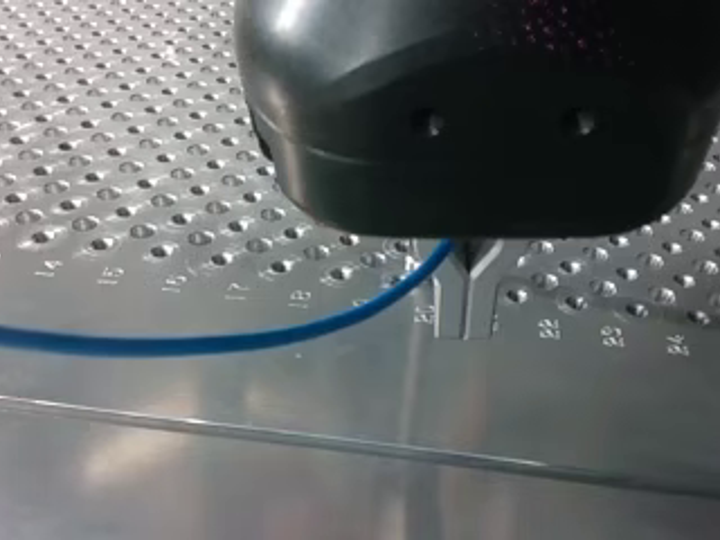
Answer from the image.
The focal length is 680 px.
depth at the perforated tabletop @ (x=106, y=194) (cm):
26.5
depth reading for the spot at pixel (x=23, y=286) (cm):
21.8
